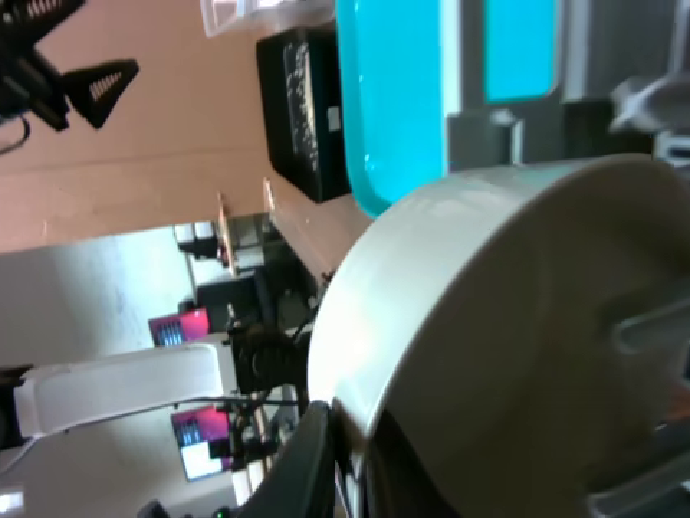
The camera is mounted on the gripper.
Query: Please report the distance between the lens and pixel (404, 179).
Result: The depth is 0.402 metres.
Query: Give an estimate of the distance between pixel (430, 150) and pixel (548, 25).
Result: Close to 0.135 metres.
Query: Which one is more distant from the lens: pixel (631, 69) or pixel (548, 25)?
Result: Pixel (548, 25) is further.
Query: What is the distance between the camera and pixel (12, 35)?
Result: Maybe 0.367 metres.
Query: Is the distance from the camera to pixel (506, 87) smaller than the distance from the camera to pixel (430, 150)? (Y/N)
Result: Y
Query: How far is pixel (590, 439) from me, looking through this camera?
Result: 0.148 metres, roughly.
